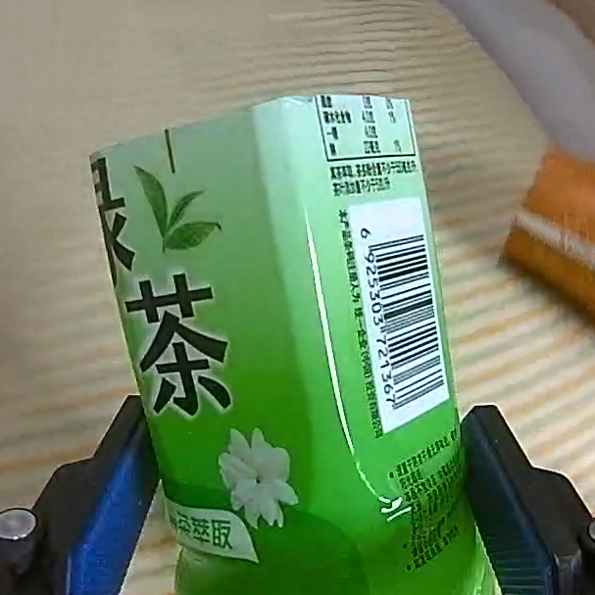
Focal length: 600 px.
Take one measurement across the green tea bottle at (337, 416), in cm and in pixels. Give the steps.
Physical size ~ 5.0 cm
Opposite edges: (155, 450), (453, 396)
Apparent size = sqrt((453 - 155)**2 + (450 - 396)**2) = 303 px
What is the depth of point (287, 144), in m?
0.084
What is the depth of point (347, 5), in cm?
38.3
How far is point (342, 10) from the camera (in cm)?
37.8
